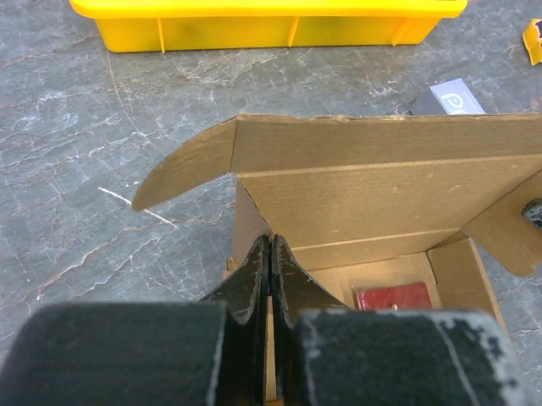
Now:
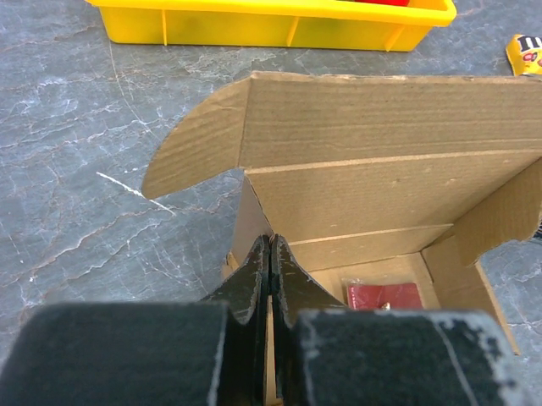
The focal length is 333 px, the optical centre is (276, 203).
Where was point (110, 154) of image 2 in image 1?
[111, 168]
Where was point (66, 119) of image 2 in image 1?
[67, 134]
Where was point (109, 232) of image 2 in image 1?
[112, 247]
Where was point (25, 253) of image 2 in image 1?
[32, 271]
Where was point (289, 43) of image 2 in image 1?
[290, 43]
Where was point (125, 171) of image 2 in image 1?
[127, 185]
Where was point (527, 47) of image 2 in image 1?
out of view
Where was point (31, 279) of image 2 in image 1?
[38, 297]
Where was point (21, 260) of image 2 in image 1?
[28, 279]
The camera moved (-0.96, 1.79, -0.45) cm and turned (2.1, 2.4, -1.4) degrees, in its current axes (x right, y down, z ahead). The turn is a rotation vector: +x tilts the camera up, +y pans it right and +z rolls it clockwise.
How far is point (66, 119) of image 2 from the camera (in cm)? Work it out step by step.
Same point in image 1: (67, 134)
Lens distortion: small
Corrected for the turn = (67, 134) rotated by (-2.1, -2.4, 1.4) degrees = (50, 140)
Disparity in y = 140 - 119 = 21 px
Pixels from centre = 140 - 203 = -63 px
Depth = (focal length * move down - pixels from centre * move ahead) / disparity = (333 * 1.79 - (-63) * (-0.45)) / 21 = (596.07 - 28.35) / 21 = 567.72 / 21 = 27.0 cm
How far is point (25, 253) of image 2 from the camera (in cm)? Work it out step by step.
Same point in image 1: (32, 271)
Lens distortion: small
Corrected for the turn = (32, 271) rotated by (-2.1, -2.4, 1.4) degrees = (6, 280)
Disparity in y = 280 - 253 = 27 px
Pixels from centre = 280 - 203 = 77 px
Depth = (focal length * move down - pixels from centre * move ahead) / disparity = (333 * 1.79 - 77 * (-0.45)) / 27 = (596.07 - (-34.65)) / 27 = 630.72 / 27 = 23.4 cm
